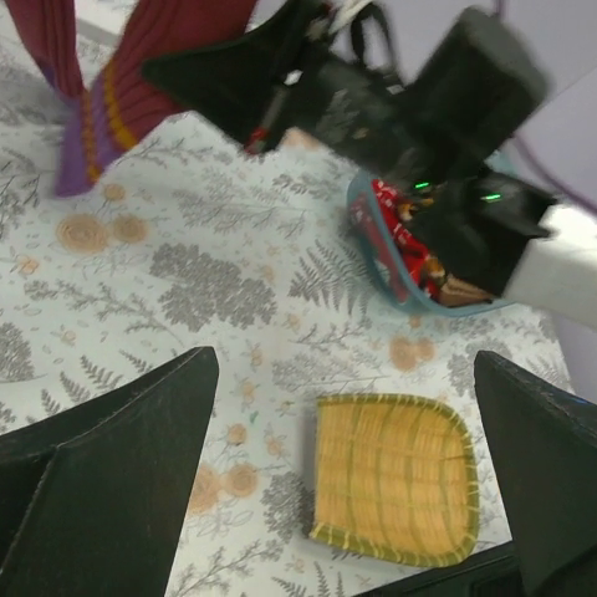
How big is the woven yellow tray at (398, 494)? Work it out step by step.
True size ≈ 15.9 cm
Opposite edges: (392, 560), (403, 395)
Size in the image = √((403 - 392)² + (560 - 395)²) = 165 px
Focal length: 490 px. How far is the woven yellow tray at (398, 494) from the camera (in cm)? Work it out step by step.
Depth = focal length · true size / size in the image = 490 · 15.9 / 165 = 47.2 cm
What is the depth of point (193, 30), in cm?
30.0
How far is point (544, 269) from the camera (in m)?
0.306
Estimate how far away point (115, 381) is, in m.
0.393
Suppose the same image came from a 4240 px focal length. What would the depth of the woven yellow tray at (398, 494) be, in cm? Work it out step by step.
Depth = focal length · true size / size in the image = 4240 · 15.9 / 165 = 408.6 cm
